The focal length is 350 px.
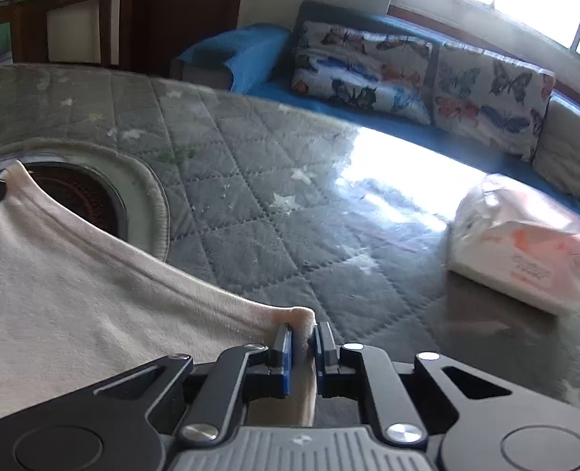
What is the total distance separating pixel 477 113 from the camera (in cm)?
136.8

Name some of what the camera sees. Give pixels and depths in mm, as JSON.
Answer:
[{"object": "tissue pack", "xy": [531, 242], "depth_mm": 206}, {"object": "garment", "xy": [45, 298], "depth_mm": 166}, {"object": "dark round insert", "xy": [82, 195], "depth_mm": 241}]

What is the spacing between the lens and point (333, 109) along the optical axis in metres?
1.267

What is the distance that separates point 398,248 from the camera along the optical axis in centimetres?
24.7

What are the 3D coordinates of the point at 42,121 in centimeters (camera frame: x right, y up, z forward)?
(-29.4, 13.7, 31.8)

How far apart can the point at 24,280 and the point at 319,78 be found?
1350 millimetres

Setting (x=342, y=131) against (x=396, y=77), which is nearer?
(x=342, y=131)

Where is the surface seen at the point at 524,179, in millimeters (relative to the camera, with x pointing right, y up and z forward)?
(1012, 255, 1241)

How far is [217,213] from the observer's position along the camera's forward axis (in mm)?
246

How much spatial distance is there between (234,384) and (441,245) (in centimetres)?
23.0

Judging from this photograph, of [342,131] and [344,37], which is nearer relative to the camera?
[342,131]

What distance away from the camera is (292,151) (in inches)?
12.84

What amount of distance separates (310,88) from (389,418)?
139.9 cm

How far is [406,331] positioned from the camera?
0.636 feet

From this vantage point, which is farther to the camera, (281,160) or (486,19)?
(486,19)

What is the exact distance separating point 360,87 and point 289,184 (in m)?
1.202

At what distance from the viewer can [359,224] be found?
0.856 ft

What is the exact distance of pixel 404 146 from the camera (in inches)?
14.96
